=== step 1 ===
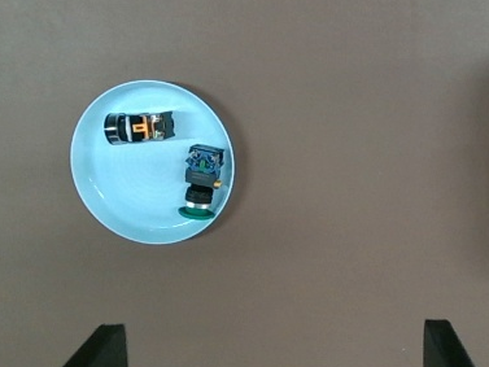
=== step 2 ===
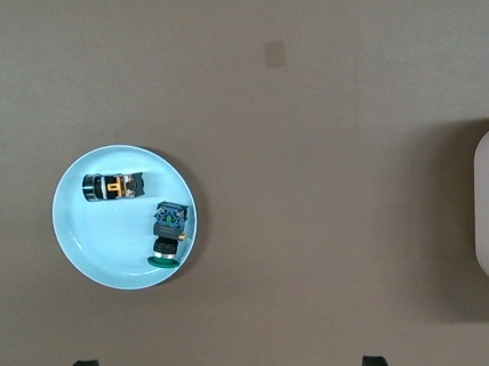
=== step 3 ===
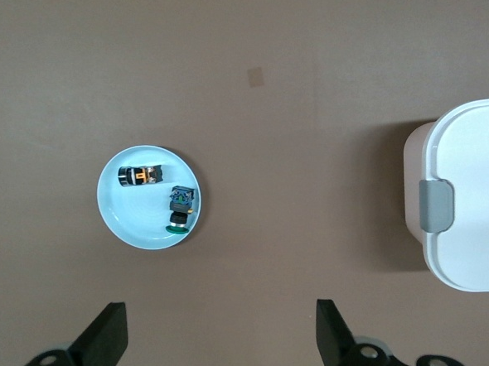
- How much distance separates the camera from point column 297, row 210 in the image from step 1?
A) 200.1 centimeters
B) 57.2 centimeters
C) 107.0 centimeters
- B
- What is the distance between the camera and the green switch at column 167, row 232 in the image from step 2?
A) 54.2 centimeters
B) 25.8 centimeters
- A
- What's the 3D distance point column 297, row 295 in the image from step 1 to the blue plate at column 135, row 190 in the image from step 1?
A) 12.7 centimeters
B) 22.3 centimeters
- B
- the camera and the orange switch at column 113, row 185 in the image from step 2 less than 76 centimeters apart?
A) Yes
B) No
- A
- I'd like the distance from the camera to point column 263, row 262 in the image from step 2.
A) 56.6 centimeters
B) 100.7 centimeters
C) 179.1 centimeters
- A
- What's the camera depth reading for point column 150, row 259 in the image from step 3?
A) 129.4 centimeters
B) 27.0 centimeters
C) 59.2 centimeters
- C
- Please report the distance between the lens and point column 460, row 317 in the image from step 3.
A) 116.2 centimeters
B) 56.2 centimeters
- B
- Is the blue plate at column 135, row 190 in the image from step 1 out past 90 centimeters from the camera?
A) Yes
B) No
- B
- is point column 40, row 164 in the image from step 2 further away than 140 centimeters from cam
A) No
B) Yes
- A
